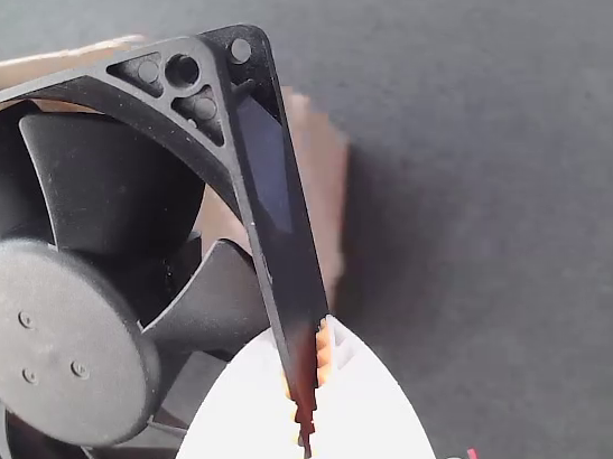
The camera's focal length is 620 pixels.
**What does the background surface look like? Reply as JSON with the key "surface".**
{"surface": "plain dark grey"}

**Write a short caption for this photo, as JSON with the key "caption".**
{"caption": "A white gripper holding the frame of a black cooling fan"}

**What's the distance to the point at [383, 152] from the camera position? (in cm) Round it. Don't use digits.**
thirty-seven centimetres

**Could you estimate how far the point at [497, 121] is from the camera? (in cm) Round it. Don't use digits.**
thirty-five centimetres

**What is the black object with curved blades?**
A cooling fan

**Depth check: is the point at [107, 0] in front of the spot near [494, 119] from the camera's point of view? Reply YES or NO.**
NO

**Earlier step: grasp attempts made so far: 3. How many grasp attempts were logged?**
3 attempts

